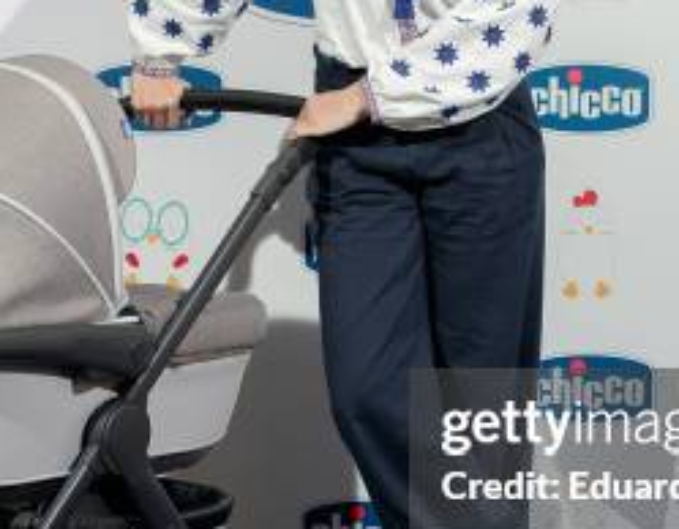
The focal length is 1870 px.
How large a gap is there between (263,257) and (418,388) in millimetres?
773

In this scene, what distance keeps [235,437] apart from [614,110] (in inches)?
39.0

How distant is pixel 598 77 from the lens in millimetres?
3672

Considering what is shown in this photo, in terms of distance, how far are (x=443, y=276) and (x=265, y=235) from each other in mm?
763

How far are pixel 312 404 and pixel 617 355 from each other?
616 millimetres

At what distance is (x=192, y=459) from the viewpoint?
114 inches

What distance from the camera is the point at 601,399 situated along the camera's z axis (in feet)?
12.4

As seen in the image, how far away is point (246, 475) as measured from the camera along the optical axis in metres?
3.75

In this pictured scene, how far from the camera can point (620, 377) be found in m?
3.76

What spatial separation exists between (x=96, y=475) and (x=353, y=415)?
508mm

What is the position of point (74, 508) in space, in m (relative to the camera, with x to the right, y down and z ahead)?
(-0.37, 0.34, 2.62)

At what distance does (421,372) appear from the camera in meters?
3.02

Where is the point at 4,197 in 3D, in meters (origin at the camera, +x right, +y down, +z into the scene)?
(-0.44, -0.09, 2.44)

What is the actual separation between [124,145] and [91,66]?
40.0 inches

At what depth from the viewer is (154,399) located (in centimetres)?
274

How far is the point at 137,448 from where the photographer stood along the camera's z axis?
2628mm

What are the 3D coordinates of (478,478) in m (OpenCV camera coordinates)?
(0.22, 0.35, 3.04)

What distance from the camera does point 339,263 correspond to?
298 cm
